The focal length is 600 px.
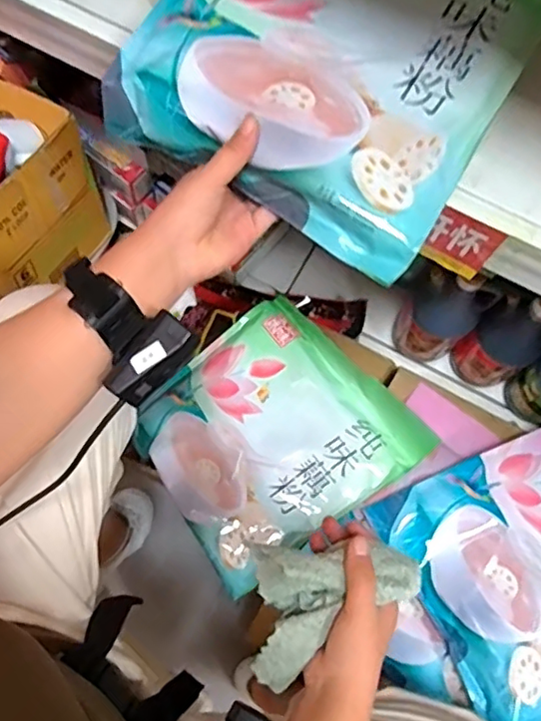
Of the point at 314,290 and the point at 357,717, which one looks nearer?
the point at 357,717

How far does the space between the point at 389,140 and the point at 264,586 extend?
0.36 metres

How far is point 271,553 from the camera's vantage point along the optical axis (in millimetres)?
465

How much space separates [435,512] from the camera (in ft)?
2.33

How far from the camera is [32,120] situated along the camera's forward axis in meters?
0.69

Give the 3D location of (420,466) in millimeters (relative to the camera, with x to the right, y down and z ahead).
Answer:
(185, 135, 759)

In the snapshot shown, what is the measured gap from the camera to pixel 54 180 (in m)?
0.68

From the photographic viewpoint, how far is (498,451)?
744mm

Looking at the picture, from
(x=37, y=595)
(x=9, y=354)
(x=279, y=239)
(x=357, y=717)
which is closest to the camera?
(x=9, y=354)

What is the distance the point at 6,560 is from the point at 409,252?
1.348 ft

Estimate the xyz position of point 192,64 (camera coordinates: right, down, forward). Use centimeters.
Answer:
(-6.4, -22.8, 48.8)

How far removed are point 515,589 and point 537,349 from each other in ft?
0.92

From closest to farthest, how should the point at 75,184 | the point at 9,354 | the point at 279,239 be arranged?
the point at 9,354 → the point at 75,184 → the point at 279,239

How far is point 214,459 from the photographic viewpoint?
0.74 meters

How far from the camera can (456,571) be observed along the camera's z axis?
0.68 meters

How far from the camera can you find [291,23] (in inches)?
20.18

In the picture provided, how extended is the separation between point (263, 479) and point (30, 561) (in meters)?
0.31

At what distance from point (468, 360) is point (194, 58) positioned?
0.52 metres

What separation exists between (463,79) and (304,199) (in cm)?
15.5

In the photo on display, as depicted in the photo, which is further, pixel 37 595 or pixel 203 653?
pixel 203 653

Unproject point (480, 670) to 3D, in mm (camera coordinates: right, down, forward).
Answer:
(227, 340, 646)

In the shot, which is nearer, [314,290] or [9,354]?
[9,354]

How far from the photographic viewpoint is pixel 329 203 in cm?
46.7
